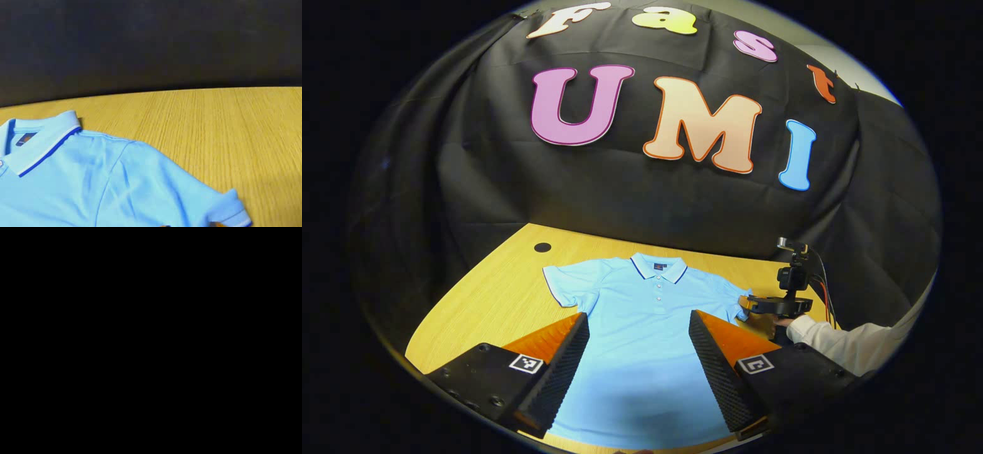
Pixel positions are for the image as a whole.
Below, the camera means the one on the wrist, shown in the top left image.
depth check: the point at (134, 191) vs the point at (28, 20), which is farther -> The point at (28, 20).
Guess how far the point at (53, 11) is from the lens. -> 29.4 centimetres.
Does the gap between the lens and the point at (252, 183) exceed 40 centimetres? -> Nope.
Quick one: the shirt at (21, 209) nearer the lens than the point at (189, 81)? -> Yep.
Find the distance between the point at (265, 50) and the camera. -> 29.0 centimetres.
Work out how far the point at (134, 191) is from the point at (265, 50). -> 28.3 centimetres.
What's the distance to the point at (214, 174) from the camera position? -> 18.0 centimetres.
